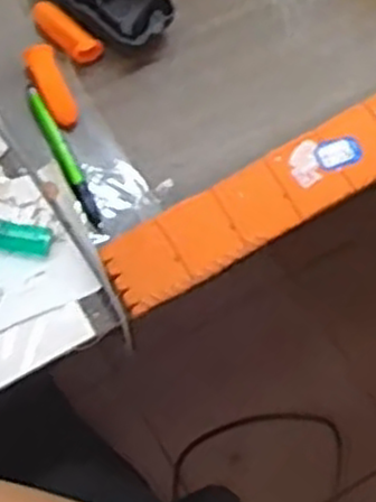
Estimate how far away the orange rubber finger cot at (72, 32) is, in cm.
61.9
